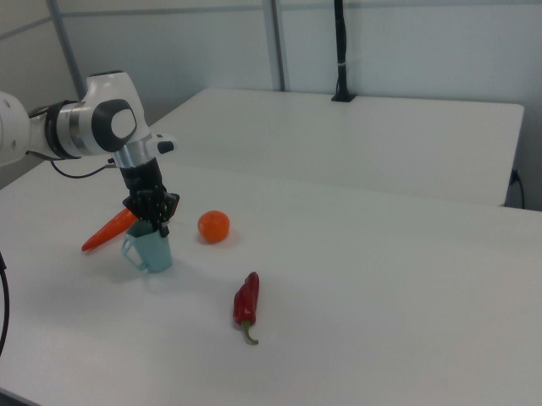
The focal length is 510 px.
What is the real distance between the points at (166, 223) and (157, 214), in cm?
3.5
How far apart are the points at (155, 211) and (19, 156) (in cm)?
38.2
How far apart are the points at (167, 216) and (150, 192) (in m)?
0.06
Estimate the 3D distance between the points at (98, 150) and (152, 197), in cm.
18.5
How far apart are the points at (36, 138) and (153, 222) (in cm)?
30.5
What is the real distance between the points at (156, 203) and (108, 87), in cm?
25.9
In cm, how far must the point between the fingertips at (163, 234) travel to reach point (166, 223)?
3.2
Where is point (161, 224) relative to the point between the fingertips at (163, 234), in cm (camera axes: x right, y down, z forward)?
0.2, -2.3, -2.5
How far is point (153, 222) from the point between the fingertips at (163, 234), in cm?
3.8
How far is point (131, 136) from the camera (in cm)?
98.0
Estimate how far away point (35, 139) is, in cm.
88.6
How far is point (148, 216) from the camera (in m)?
1.09
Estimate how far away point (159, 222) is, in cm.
109.0
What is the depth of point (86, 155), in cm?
92.3
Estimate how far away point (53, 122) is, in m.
0.90
